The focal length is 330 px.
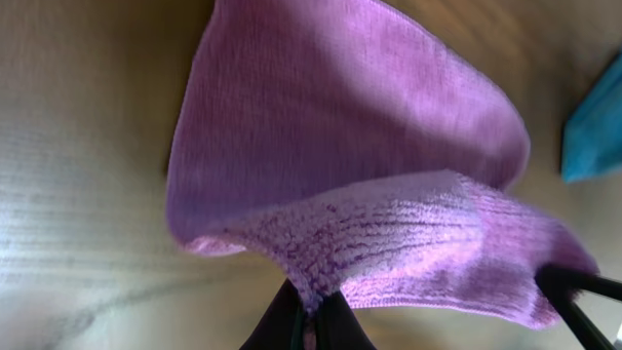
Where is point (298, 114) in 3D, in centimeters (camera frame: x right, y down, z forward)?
(-0.8, -3.5, 19.4)

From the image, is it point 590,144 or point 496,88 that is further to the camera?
point 590,144

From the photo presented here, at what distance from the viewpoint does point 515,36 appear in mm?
287

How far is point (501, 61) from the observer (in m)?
0.284

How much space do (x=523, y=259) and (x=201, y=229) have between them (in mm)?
205

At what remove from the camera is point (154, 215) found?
0.167 m

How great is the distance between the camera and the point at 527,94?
0.319 m

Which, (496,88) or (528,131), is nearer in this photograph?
(496,88)

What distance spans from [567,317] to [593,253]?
0.445 meters

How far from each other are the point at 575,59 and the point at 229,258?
400 mm

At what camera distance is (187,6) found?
15.2 centimetres

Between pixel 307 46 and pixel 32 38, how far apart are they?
123 millimetres

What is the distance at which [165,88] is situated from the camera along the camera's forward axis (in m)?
0.156

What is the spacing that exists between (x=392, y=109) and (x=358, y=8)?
2.72 inches

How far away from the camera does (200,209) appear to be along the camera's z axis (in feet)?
0.572

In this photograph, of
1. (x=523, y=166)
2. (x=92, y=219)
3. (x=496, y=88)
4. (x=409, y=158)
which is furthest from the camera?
(x=523, y=166)

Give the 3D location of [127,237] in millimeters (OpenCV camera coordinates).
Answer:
(-91, 31, 163)

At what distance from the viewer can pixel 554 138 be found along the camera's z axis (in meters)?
0.370

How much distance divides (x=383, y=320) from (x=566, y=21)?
334 millimetres

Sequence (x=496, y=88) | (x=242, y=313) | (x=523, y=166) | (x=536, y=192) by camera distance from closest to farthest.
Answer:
(x=242, y=313) < (x=496, y=88) < (x=523, y=166) < (x=536, y=192)

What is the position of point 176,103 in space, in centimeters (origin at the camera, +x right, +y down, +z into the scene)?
(-6.5, -3.5, 16.0)

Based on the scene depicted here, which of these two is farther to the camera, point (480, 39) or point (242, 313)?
point (480, 39)

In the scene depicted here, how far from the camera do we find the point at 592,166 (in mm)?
370
